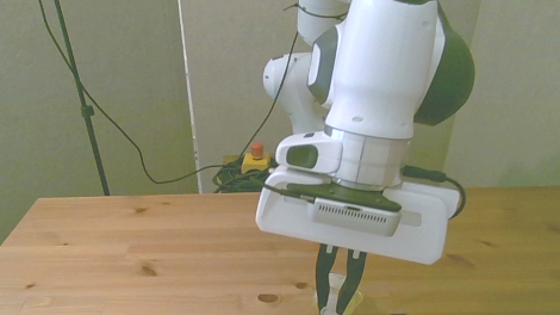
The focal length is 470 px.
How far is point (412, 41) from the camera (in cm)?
40.1
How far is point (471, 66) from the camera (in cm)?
50.1
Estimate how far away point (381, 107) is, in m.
0.424
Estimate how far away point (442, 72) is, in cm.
49.2
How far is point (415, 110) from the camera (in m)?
0.439
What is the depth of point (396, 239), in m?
0.482
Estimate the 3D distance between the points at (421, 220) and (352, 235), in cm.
7.0
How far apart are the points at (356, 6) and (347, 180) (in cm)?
15.9
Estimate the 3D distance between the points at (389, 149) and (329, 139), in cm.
5.8
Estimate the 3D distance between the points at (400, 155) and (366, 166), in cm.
3.6
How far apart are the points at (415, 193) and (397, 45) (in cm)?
14.2
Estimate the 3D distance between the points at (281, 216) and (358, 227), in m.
0.082
